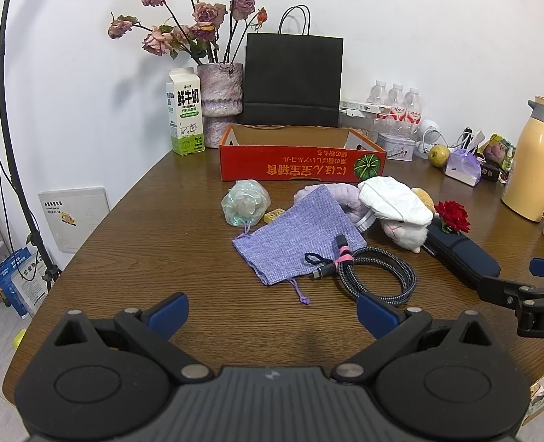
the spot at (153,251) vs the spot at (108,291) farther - The spot at (153,251)
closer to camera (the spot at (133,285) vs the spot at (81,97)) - The spot at (133,285)
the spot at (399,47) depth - 63.2 cm
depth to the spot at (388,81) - 69.7 cm
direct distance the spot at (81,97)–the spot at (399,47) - 108.1 cm
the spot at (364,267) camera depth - 28.8 cm
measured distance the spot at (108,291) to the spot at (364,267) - 29.0 cm
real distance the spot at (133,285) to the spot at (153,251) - 6.3 cm
